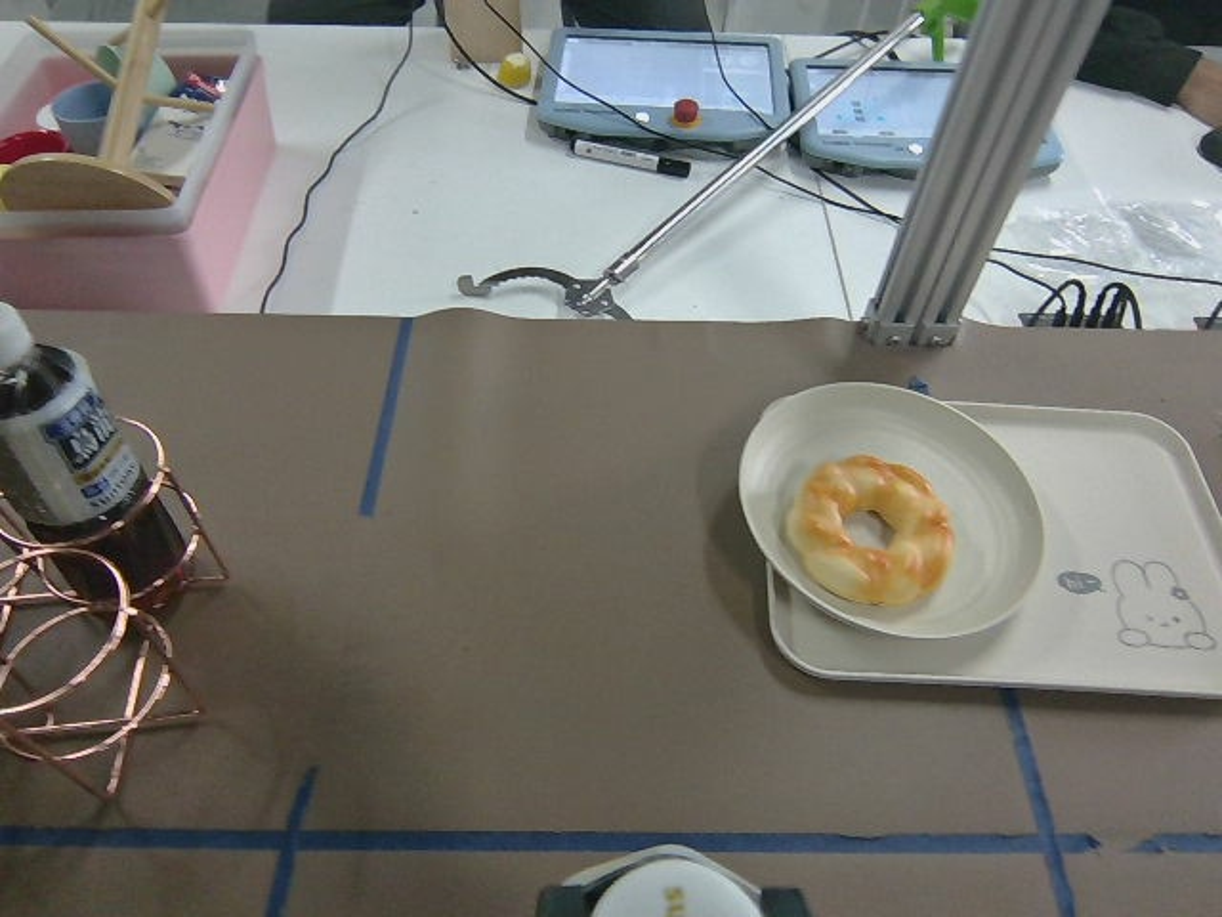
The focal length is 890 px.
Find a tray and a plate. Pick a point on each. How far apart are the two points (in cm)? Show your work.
Tray: at (1117, 616), depth ~ 55.5 cm
Plate: at (821, 425), depth ~ 62.2 cm
Difference in the image plane ~ 20.9 cm
Depth difference = 62.2 - 55.5 = 6.7 cm
Total distance = sqrt(difference in the image plane**2 + depth difference**2) = sqrt(20.9**2 + 6.7**2) = 21.9 cm
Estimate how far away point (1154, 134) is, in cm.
109.5
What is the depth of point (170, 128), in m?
0.853
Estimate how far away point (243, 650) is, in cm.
52.6
